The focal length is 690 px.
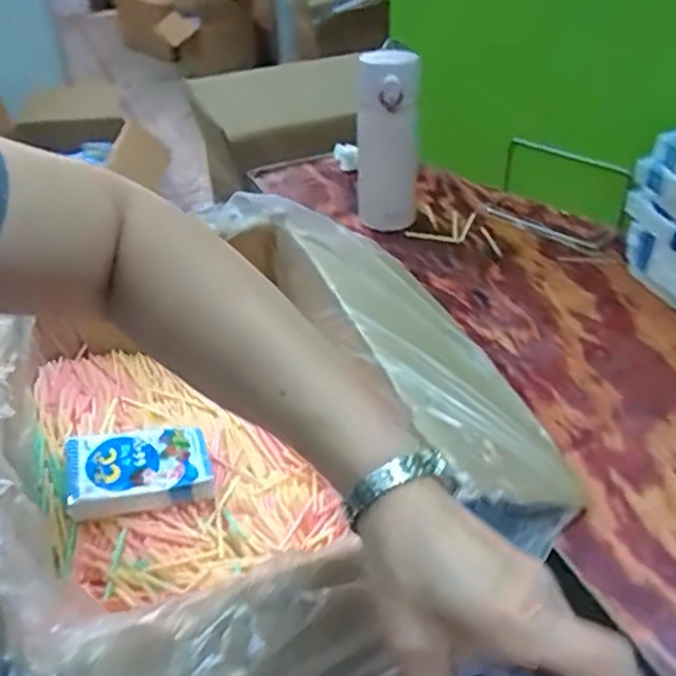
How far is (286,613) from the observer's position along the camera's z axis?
13.94 inches

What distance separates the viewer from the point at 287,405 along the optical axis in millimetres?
340

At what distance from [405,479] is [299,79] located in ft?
4.020

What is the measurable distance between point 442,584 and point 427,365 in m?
0.265

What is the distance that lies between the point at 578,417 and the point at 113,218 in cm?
40.1

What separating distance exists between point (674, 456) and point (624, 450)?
0.037m

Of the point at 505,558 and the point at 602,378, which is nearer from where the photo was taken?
the point at 505,558

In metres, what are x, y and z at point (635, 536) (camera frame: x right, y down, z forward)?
(0.204, 0.136, 0.472)

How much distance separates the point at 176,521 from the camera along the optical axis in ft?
1.728

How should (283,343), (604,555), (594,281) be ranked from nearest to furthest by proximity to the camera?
(283,343) < (604,555) < (594,281)

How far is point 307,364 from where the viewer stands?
0.342 metres

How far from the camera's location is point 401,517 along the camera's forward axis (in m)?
0.301

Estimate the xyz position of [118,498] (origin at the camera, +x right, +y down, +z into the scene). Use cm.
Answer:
(-17.1, 12.5, 53.4)

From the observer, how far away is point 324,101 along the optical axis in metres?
1.360

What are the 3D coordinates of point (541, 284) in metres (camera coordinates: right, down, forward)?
(0.214, -0.056, 0.722)

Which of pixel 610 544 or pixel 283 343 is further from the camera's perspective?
pixel 610 544

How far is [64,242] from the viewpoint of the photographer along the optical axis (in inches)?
13.24

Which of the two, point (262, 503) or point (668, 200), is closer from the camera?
point (262, 503)

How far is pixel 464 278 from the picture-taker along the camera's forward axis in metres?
0.730

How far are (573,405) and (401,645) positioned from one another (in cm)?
33.8

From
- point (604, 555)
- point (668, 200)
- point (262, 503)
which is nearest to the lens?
point (604, 555)

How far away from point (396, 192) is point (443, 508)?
52.8 cm

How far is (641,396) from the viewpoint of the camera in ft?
1.908
